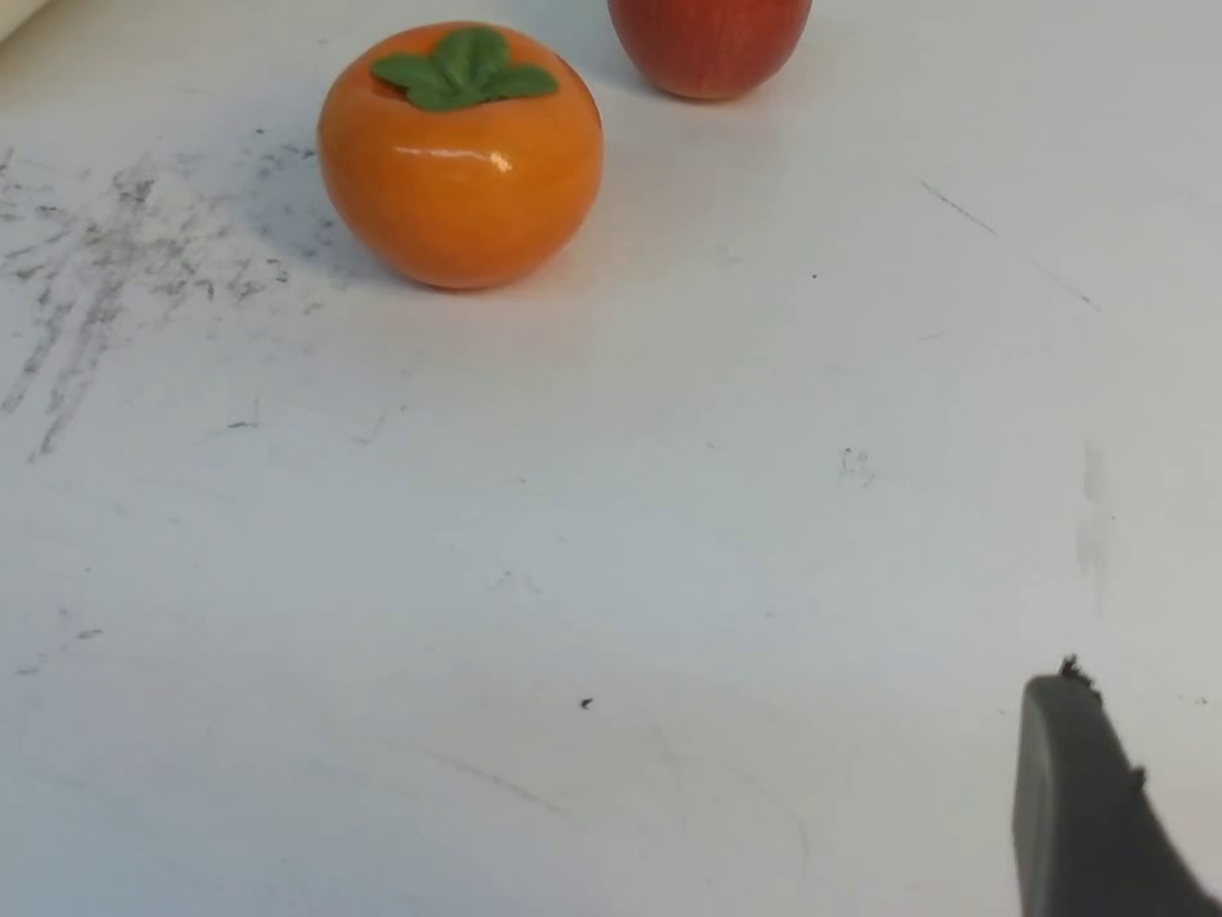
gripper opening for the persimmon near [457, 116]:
7.9 centimetres.
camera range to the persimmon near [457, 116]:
32.6 centimetres.
